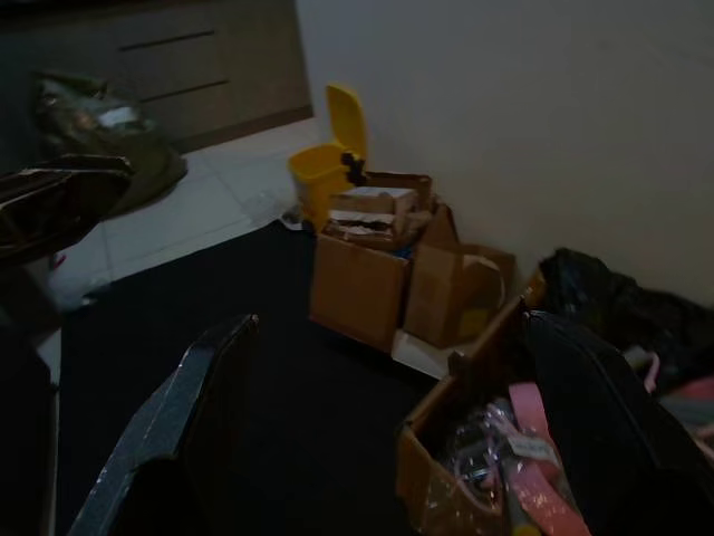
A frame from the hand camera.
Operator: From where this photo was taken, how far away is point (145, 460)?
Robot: 63 mm
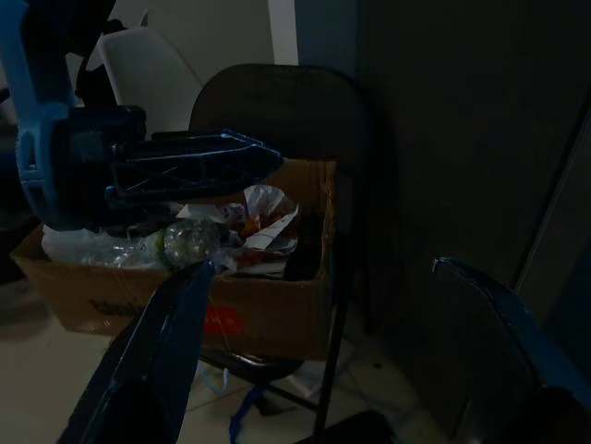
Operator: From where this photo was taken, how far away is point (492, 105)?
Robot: 468 mm
